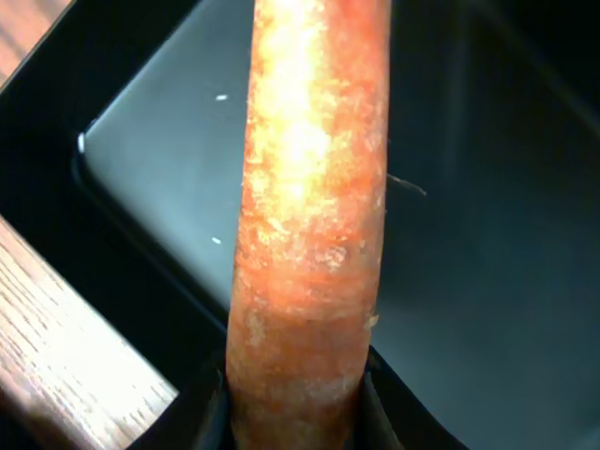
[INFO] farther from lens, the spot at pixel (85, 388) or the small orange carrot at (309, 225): The spot at pixel (85, 388)
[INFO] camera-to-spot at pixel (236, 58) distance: 16.2 cm
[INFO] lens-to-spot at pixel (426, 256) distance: 16.8 cm
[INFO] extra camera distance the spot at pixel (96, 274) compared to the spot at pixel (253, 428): 7.7 cm
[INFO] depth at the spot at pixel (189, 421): 6.0 cm
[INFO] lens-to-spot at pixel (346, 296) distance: 7.3 cm
